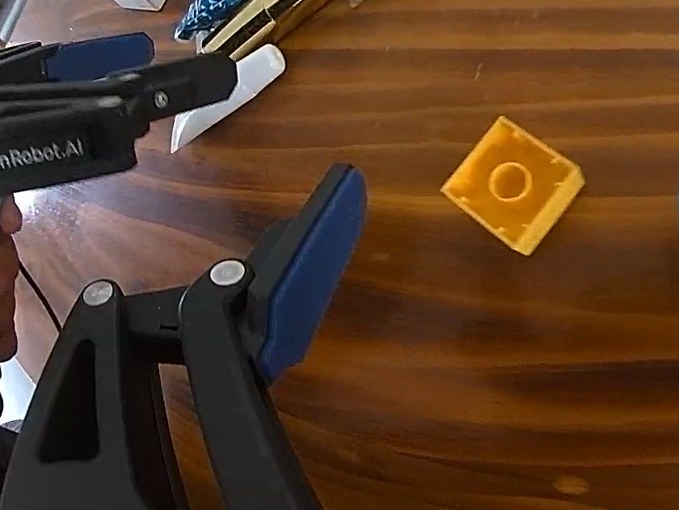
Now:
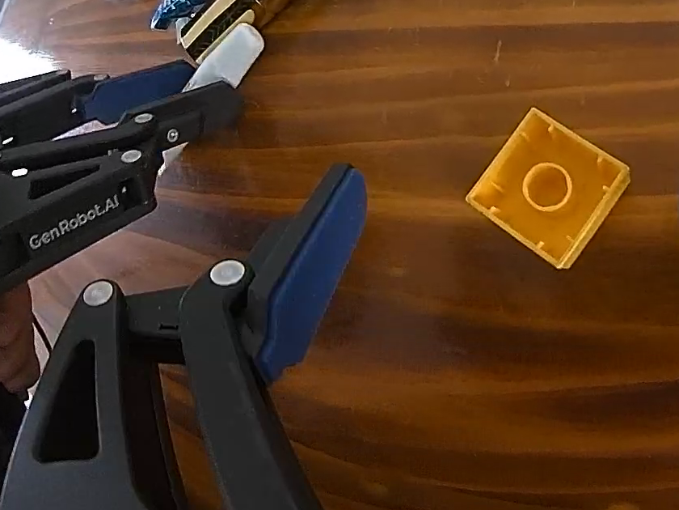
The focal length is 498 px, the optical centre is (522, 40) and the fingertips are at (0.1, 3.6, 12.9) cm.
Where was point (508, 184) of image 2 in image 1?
[478, 179]
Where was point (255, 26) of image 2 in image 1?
[274, 45]
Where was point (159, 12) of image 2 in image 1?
[182, 24]
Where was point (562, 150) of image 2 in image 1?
[524, 152]
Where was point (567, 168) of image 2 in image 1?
[527, 167]
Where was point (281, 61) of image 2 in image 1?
[290, 74]
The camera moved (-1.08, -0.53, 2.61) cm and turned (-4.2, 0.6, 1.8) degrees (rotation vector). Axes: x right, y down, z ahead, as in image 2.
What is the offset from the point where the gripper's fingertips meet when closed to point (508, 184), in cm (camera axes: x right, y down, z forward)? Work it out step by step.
In image 1: (478, 179)
Lens distortion: small
Without the rotation = (478, 179) rotated by (4.2, -0.6, -1.8) degrees = (477, 142)
Parallax in y = 142 − 184 = -42 px
Pixels from centre = 142 − 40 = 102 px
Depth = (focal length × move down − pixels from centre × move ahead) ÷ parallax = (498 × (-0.53) − 102 × 2.61) ÷ (-42) = (-263.94 − 266.22) ÷ (-42) = -530.16 ÷ (-42) = 12.6 cm
Right of the camera = (x − centre x) × depth ÷ focal length = (508 − 522) × 12.6 ÷ 498 = -0.4 cm
Down from the camera = (y − centre y) × depth ÷ focal length = (184 − 40) × 12.6 ÷ 498 = 3.6 cm
From the fingertips = (right, down, depth) − fingertips = (-0.4, 3.6, 12.6) − (0.1, 3.6, 12.9) = (-0.5, 0.0, -0.3) cm
Would closing now pinch that exact spot? yes
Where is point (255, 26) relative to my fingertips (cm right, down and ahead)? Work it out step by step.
In image 1: (274, 45)
Lens distortion: too large to triangulate
Estimated depth ≈ 19.5 cm
Right of the camera ≈ -11.7 cm
Down from the camera ≈ -0.6 cm
From the fingertips = (right, down, depth) − fingertips = (-11.7, -0.6, 19.5) − (0.1, 3.6, 12.9) = (-11.8, -4.2, 6.6) cm
Would closing now pinch that exact spot? no
